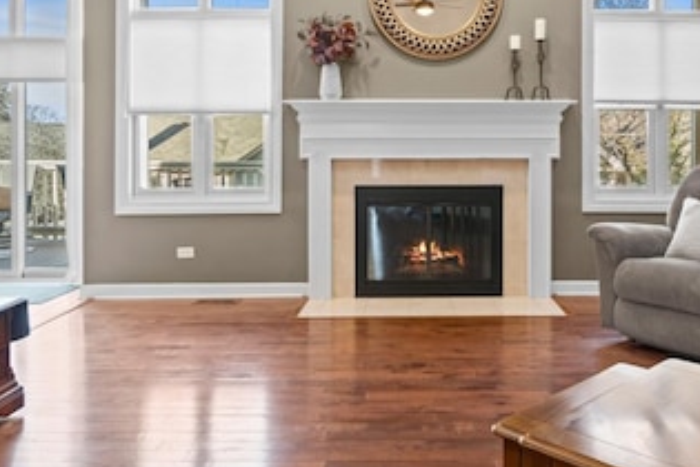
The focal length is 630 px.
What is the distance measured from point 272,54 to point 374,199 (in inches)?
52.2

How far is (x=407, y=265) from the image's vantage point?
4.75 metres

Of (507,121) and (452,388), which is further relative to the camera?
(507,121)

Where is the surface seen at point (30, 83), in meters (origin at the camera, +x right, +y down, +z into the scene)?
(-2.70, -1.31, 5.62)

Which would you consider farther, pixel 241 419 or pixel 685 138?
pixel 685 138

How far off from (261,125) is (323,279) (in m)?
1.26

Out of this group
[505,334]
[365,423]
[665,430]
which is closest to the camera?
[665,430]

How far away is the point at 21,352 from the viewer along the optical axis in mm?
3871

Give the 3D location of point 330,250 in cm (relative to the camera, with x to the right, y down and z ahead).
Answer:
(-13, 10, 473)

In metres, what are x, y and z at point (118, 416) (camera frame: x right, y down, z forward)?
(-0.94, 0.74, 2.90)

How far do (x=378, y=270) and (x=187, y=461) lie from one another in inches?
97.5

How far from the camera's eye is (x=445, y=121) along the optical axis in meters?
4.46

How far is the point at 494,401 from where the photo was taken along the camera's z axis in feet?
9.40

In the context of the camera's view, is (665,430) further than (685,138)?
No

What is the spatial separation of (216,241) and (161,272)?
0.47 meters

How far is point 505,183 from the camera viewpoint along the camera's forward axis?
457 cm

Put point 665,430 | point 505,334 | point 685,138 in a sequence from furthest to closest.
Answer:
point 685,138 > point 505,334 > point 665,430

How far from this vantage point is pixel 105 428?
2803mm

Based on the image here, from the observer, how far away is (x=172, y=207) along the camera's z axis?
4.94m

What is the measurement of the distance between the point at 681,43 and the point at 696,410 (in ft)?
13.2

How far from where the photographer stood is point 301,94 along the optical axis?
471cm

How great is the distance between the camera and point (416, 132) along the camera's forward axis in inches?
178

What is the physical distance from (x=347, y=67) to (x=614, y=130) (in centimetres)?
210
